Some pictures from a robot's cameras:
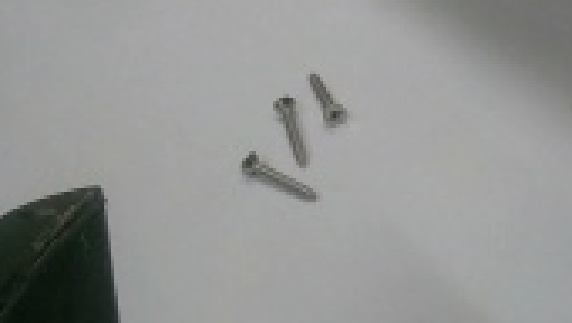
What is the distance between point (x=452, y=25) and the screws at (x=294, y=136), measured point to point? roughly 2.5 inches
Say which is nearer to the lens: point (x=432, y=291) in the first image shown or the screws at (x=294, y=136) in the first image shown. point (x=432, y=291) in the first image shown
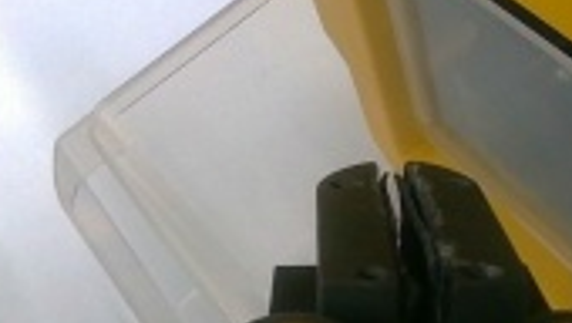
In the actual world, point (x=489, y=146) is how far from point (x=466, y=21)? roughly 1.8 inches
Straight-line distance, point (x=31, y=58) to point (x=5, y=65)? roughly 0.5 inches
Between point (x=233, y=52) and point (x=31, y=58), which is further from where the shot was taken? point (x=31, y=58)
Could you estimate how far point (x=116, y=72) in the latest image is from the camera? roughly 11.6 inches
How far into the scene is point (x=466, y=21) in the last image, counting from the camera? roughly 5.6 inches
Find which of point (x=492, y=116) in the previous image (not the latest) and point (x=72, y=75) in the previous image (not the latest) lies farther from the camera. point (x=72, y=75) in the previous image (not the latest)
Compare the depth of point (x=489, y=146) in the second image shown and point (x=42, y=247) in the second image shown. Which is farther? point (x=42, y=247) in the second image shown
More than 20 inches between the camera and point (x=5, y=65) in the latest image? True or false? false
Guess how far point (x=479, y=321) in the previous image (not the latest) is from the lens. roughly 6.5 inches
